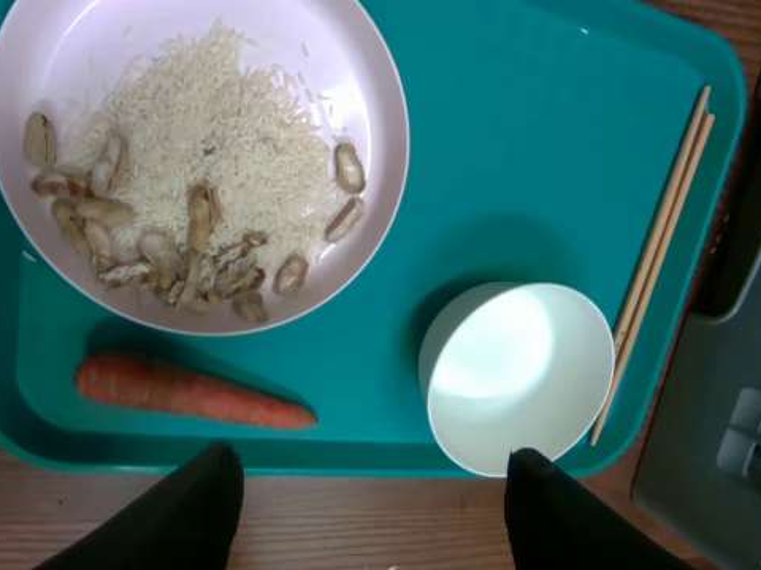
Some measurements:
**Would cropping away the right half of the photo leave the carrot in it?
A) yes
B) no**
A)

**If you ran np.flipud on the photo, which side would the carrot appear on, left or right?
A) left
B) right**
A)

